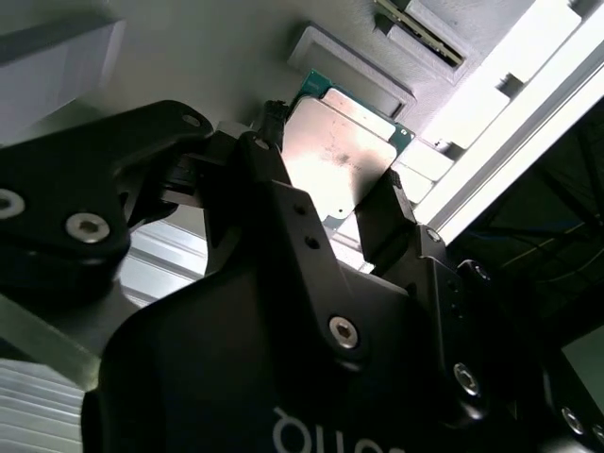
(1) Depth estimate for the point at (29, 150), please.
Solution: ~0.071 meters
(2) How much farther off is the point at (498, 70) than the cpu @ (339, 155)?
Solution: ~0.030 meters
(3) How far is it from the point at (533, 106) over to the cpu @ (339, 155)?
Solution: ~0.113 meters
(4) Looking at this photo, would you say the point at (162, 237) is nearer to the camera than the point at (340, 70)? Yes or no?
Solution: no
